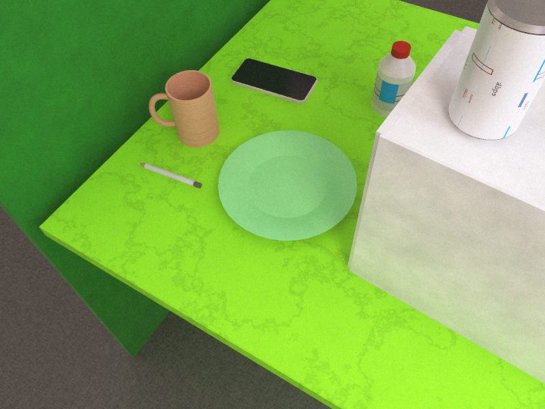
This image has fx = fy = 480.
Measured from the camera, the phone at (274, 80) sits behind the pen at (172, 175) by 13 cm.
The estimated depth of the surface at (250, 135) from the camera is 84 cm.
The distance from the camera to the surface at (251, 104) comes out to 89 cm.
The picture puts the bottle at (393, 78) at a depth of 79 cm.
